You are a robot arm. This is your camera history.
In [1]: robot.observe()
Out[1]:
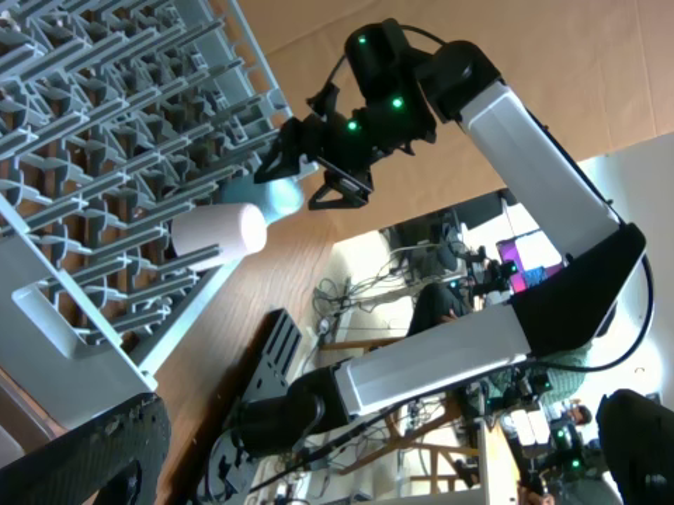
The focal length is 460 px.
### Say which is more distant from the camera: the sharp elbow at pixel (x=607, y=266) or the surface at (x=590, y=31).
The surface at (x=590, y=31)

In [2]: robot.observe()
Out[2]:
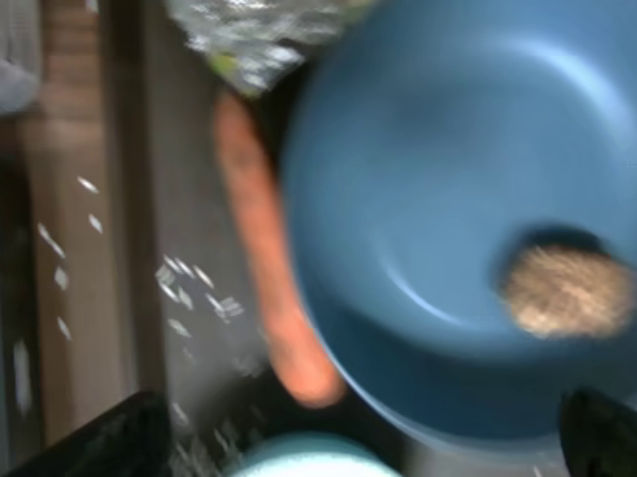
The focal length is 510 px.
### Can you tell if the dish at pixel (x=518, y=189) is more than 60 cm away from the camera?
No

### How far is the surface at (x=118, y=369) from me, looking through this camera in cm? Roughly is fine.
23 cm

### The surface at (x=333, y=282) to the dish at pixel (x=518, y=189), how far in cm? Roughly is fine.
10 cm

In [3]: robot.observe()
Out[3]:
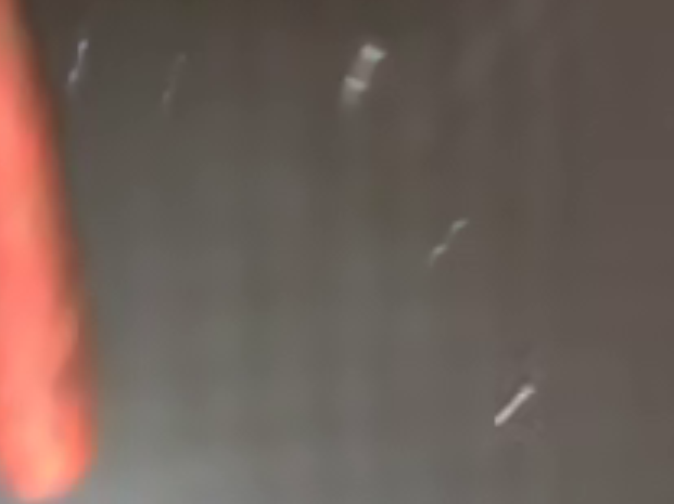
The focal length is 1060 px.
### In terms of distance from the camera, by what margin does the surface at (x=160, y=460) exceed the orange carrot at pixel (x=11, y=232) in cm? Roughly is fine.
4 cm

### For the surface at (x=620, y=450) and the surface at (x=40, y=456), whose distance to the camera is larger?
The surface at (x=620, y=450)

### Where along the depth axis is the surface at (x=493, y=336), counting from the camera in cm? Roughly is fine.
30 cm

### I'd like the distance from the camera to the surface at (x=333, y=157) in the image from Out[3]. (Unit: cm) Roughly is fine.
28 cm

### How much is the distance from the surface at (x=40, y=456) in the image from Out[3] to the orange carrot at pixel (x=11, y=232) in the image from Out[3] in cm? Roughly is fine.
5 cm

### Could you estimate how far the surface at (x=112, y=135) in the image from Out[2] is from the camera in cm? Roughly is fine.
22 cm

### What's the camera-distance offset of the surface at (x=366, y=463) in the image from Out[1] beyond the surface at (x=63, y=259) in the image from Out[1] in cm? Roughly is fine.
201 cm

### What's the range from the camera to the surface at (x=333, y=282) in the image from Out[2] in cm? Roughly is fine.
22 cm

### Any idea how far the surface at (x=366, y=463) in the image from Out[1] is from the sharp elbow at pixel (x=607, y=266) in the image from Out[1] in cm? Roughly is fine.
236 cm

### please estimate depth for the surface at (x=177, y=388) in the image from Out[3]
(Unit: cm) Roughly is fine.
27 cm

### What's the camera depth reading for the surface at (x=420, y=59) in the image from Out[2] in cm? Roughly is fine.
23 cm

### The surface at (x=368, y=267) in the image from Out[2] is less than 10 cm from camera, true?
No

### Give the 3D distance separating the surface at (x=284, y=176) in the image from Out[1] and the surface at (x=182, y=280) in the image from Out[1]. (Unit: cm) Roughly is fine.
16 cm

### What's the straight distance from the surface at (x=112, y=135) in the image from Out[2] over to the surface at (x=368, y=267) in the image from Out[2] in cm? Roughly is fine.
12 cm

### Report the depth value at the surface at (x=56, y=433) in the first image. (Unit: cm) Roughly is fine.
38 cm

